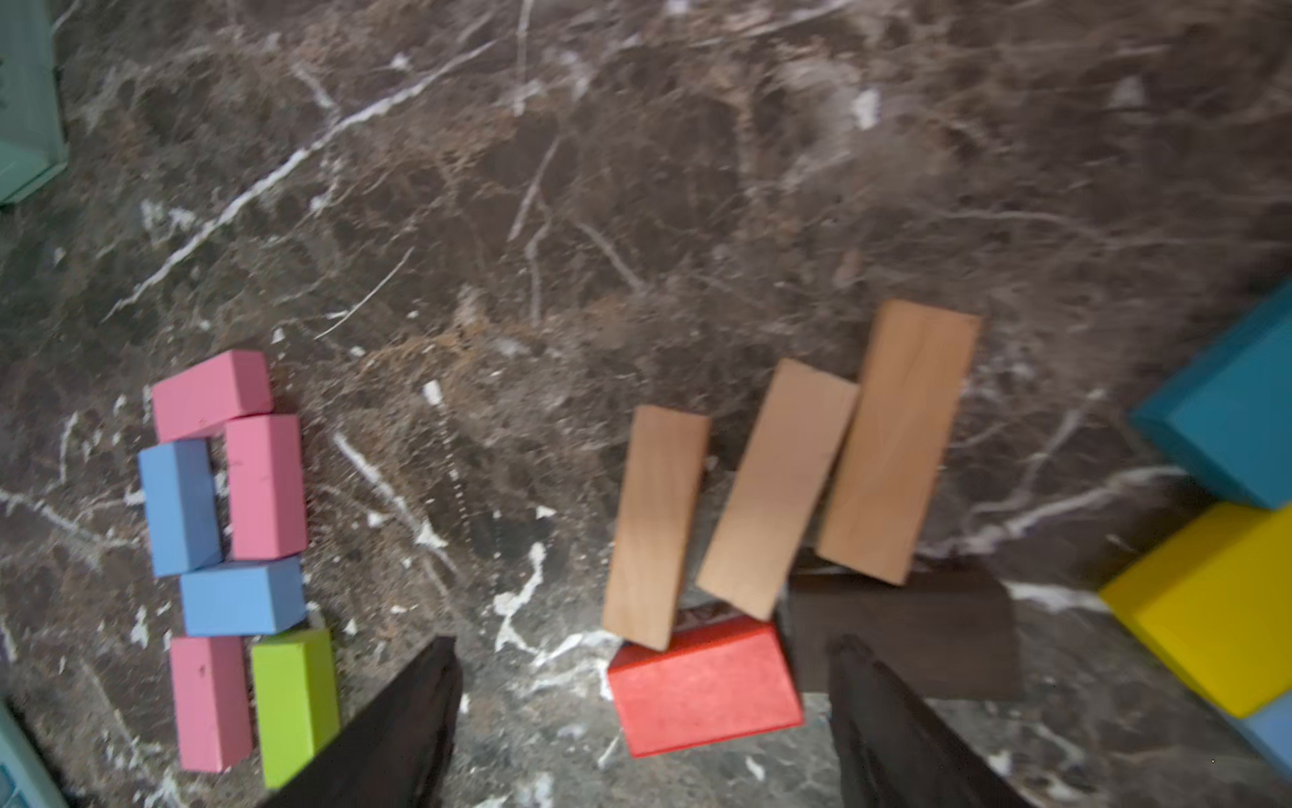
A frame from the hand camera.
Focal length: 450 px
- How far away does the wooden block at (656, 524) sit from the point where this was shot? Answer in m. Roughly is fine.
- Maybe 0.15m.
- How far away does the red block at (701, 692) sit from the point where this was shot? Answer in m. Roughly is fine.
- Maybe 0.15m.
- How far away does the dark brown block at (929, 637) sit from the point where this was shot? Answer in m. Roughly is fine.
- Maybe 0.13m.
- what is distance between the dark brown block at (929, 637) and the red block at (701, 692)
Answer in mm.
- About 70mm.
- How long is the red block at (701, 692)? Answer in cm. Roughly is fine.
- That's around 6cm.
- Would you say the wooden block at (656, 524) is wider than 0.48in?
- yes
